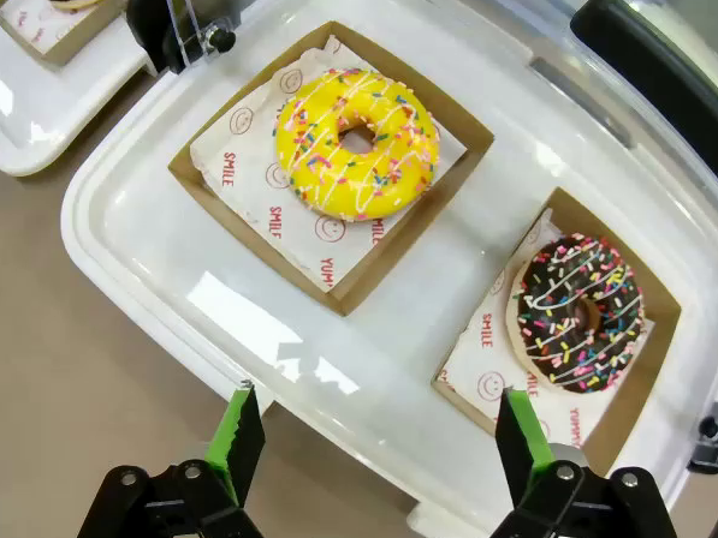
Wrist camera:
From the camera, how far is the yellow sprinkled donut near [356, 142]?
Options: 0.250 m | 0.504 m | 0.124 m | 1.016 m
0.250 m
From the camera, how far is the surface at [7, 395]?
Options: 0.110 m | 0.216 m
0.216 m
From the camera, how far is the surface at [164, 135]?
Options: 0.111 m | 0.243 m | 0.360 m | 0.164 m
0.243 m
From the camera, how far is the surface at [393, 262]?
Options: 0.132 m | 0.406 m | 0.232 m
0.232 m
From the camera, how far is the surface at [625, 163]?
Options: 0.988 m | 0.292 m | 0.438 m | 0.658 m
0.292 m
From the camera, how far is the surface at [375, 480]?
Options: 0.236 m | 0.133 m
0.236 m
